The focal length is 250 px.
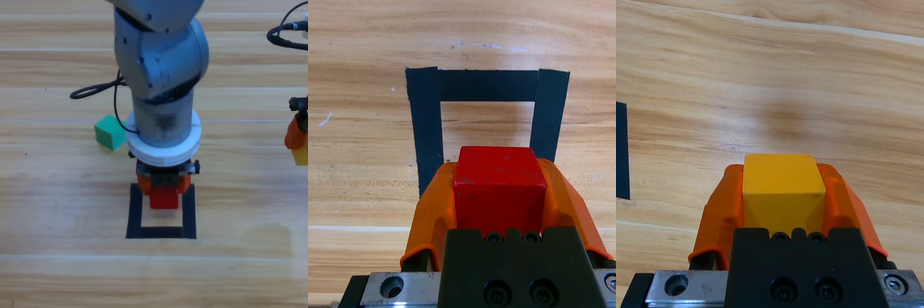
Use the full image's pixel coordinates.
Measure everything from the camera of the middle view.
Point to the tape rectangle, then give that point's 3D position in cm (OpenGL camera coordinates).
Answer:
(430, 128), at (-2.2, 1.7, -17.7)

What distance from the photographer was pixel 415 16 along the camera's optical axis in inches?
5.73

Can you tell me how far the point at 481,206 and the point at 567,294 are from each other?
0.193 feet

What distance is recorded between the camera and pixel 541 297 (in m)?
0.06

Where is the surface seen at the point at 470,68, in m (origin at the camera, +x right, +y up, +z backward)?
(0.006, 0.053, -0.157)

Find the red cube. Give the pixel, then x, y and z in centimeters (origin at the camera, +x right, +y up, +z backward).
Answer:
(499,187), at (1.7, -1.5, -11.0)

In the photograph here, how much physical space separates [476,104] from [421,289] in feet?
0.39

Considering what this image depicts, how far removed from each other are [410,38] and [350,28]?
1.36 inches

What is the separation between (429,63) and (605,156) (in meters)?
0.14

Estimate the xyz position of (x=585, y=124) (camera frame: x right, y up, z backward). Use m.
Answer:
(0.086, 0.020, -0.169)

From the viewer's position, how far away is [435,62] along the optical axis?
0.16 meters

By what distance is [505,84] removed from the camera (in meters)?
0.16

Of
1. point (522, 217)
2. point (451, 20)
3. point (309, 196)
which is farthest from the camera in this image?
point (309, 196)

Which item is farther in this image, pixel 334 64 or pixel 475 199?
pixel 334 64

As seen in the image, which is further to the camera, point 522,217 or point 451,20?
point 451,20

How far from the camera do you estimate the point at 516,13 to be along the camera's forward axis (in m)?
0.14

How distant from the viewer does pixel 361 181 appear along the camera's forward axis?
0.657 feet

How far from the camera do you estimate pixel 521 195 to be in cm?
11.1

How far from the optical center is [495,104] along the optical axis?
0.17 m
